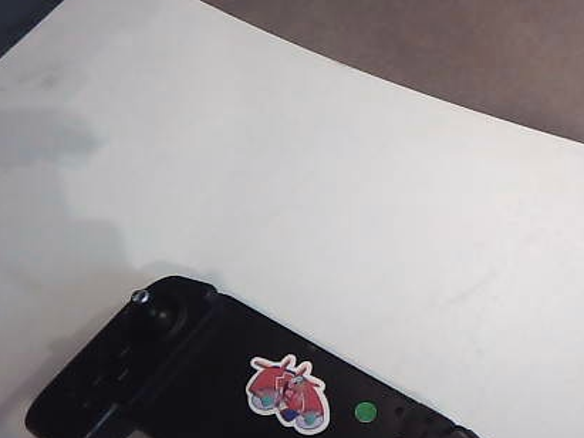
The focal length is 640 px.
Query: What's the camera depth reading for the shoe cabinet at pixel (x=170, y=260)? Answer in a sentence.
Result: I don't see any shoe cabinet in this image.
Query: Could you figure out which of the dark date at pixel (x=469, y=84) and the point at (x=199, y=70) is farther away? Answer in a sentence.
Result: I can't see the dark date here.
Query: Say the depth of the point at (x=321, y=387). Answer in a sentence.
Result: The camera sees the point at (x=321, y=387) at a depth of 0.308 meters.
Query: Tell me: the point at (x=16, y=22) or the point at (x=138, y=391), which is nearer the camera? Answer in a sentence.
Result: Between the point at (x=16, y=22) and the point at (x=138, y=391), the one that comes first in depth is the point at (x=138, y=391).
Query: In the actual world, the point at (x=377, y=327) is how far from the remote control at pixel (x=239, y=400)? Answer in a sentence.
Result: The straight-line distance between the point at (x=377, y=327) and the remote control at pixel (x=239, y=400) is 0.084 meters.
